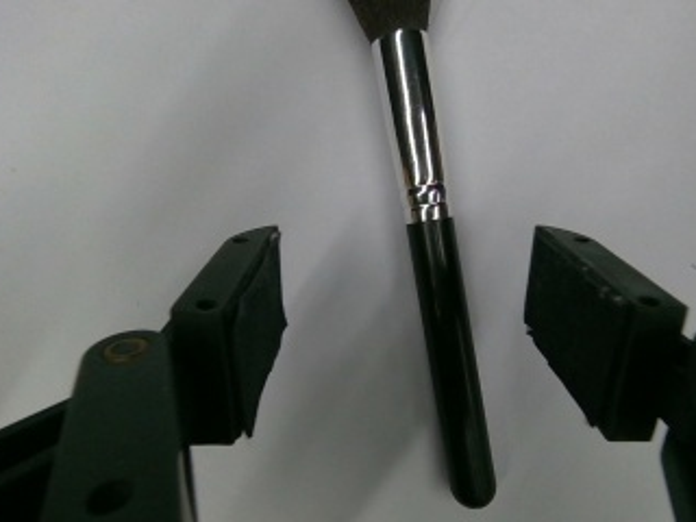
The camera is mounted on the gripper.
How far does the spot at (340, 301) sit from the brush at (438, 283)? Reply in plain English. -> My estimate is 27 millimeters.
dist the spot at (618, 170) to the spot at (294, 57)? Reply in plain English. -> I get 91 millimeters.
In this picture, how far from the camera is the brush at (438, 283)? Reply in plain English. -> I'd say 112 millimeters.
